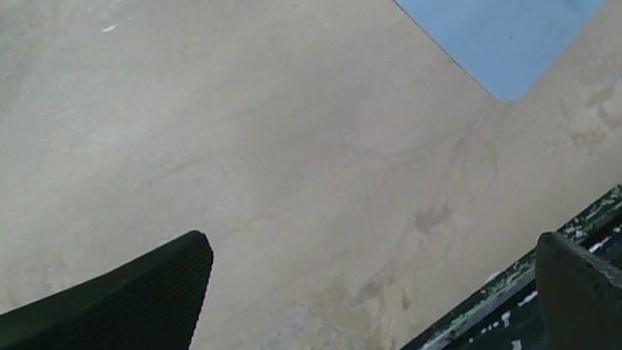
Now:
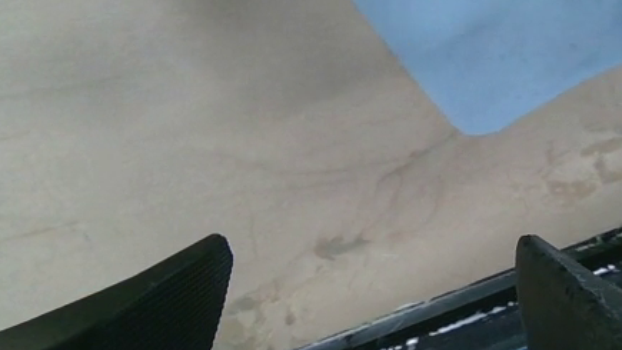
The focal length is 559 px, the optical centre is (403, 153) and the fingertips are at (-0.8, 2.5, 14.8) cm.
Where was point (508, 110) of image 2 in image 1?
[525, 77]
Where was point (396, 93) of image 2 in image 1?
[449, 77]
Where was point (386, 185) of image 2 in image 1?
[456, 154]
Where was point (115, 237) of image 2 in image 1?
[276, 233]
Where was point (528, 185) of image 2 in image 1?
[555, 139]
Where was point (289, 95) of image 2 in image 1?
[382, 90]
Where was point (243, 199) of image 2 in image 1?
[361, 182]
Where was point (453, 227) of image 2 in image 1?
[511, 188]
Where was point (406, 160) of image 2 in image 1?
[465, 131]
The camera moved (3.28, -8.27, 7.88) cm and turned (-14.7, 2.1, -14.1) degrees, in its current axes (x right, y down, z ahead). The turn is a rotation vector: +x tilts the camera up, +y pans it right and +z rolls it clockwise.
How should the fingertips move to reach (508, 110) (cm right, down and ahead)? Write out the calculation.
Match in image 1: (525, 77)
Lens distortion: small
Without the rotation = (525, 77) rotated by (14.7, -2.1, 14.1) degrees = (545, -42)
Parallax in y = -42 - 110 = -152 px
Pixels from centre = -42 - 153 = -195 px
Depth = (focal length * move down - pixels from centre * move ahead) / parallax = (559 * (-8.27) - (-195) * 7.88) / (-152) = (-4622.93 - (-1536.6)) / (-152) = -3086.33 / (-152) = 20.3 cm
Right of the camera = (x - centre x) * depth / focal length = (508 - 403) * 20.3 / 559 = 3.8 cm
Down from the camera = (y - centre y) * depth / focal length = (110 - 153) * 20.3 / 559 = -1.6 cm
Offset = (right, down, depth) - fingertips = (3.8, -1.6, 20.3) - (-0.8, 2.5, 14.8) = (4.6, -4.1, 5.5) cm
Would the fingertips close on that exact spot? no
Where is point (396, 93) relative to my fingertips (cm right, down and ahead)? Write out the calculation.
Match in image 1: (449, 77)
Lens distortion: small
Without the rotation = (449, 77) rotated by (14.7, -2.1, 14.1) degrees = (468, -64)
Parallax in y = -64 - 93 = -157 px
Pixels from centre = -64 - 153 = -217 px
Depth = (focal length * move down - pixels from centre * move ahead) / parallax = (559 * (-8.27) - (-217) * 7.88) / (-157) = (-4622.93 - (-1709.96)) / (-157) = -2912.97 / (-157) = 18.6 cm
Right of the camera = (x - centre x) * depth / focal length = (396 - 403) * 18.6 / 559 = -0.2 cm
Down from the camera = (y - centre y) * depth / focal length = (93 - 153) * 18.6 / 559 = -2.0 cm
Offset = (right, down, depth) - fingertips = (-0.2, -2.0, 18.6) - (-0.8, 2.5, 14.8) = (0.6, -4.5, 3.8) cm
Would the fingertips close on that exact spot? no
